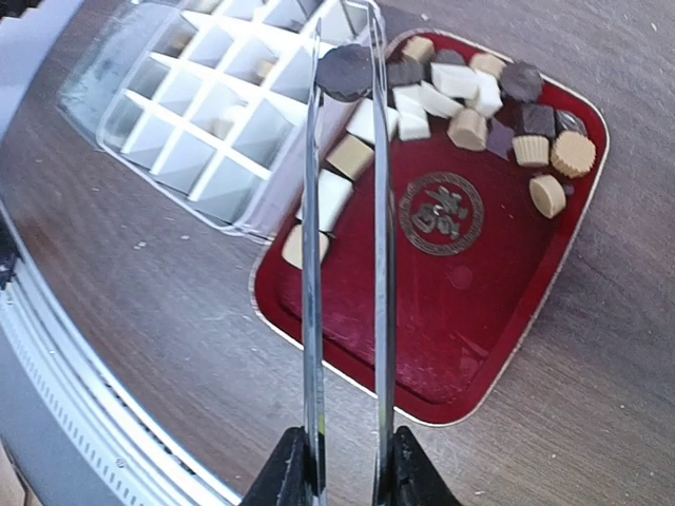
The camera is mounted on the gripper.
Prompt: To get the dark round chocolate @ x=521, y=81 closer to the gripper, should someone slide it right or left in the camera image?
Response: left

Prompt: Scanning the image from right to left, would you reach the dark round chocolate @ x=521, y=81 after or before the gripper?
Response: before

Prompt: Is the claim 'the white divided box @ x=207, y=115 is not on the left side of the photo' correct?
Response: no

